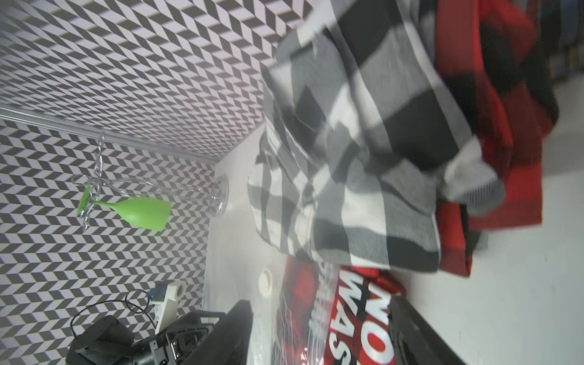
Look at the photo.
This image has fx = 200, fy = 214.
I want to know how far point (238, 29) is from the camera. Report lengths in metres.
about 0.343 m

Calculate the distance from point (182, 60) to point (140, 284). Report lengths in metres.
about 0.684 m

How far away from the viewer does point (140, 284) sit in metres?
about 0.689 m

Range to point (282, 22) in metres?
about 0.329 m

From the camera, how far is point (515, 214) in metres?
about 0.127 m

